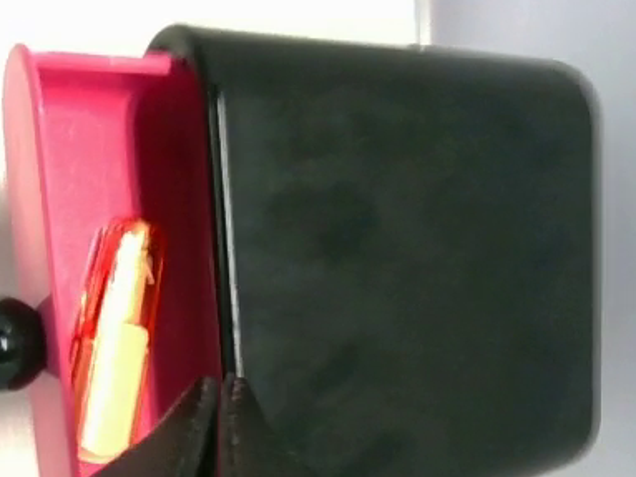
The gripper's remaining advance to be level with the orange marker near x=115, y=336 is 5.3 cm.
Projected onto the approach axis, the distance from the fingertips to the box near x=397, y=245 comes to 8.6 cm.
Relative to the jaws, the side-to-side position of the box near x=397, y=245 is 5.9 cm right.
